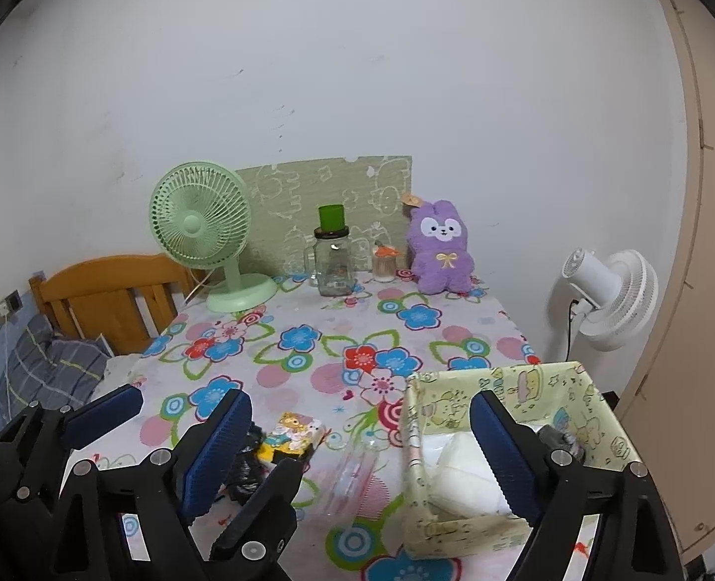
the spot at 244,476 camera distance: 24.4 centimetres
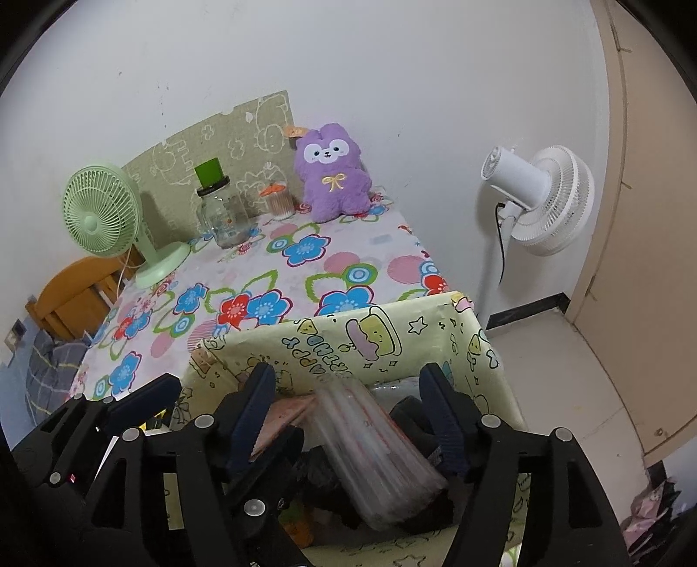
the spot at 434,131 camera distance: 53.3 centimetres
